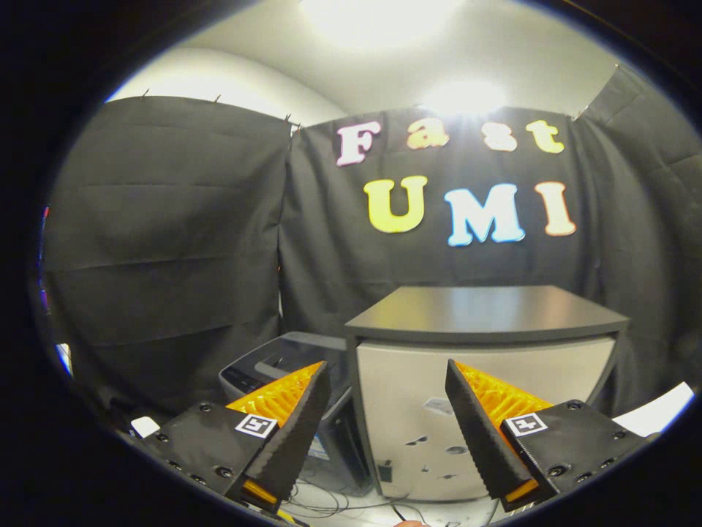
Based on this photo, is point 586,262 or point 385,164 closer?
point 586,262

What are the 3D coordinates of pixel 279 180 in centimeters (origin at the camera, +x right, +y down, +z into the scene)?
(-45.7, -58.2, 135.8)

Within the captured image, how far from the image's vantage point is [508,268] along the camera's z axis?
0.884 meters

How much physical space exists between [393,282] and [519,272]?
598 millimetres

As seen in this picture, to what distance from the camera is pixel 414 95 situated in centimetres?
209.1

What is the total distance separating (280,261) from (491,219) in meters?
1.096

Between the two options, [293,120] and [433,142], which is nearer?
[433,142]

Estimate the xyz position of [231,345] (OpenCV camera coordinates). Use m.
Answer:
(-0.613, 0.448, 1.020)

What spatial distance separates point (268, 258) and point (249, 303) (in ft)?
0.956

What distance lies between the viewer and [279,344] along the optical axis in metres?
0.753

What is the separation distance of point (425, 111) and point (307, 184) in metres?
0.858

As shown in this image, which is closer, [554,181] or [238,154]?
[554,181]

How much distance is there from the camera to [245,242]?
1155 mm

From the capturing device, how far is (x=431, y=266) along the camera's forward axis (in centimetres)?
106.8

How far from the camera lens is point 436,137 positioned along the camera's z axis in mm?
1061

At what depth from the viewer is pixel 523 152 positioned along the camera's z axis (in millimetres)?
847

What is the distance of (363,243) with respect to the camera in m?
1.204

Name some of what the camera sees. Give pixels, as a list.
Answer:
- white sheet (657, 409)
